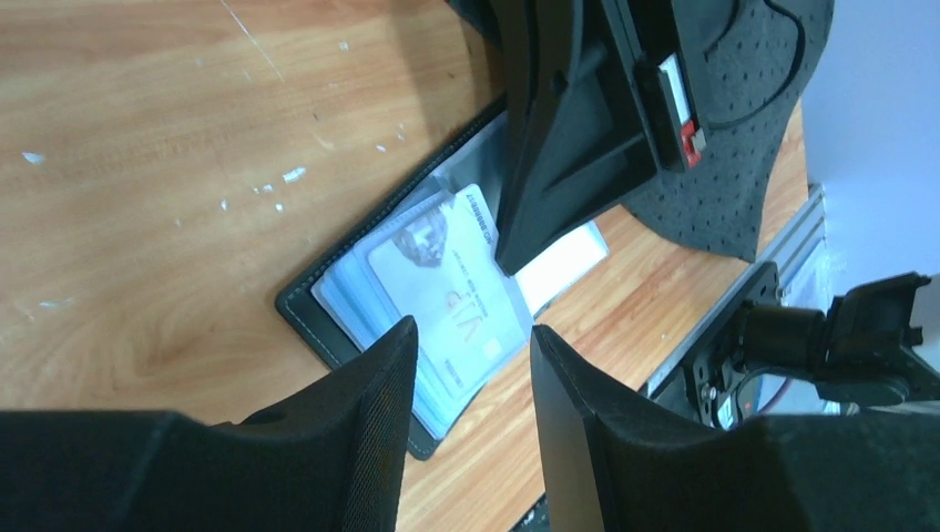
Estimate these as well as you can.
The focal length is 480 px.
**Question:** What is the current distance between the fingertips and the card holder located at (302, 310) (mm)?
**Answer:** Around 67 millimetres.

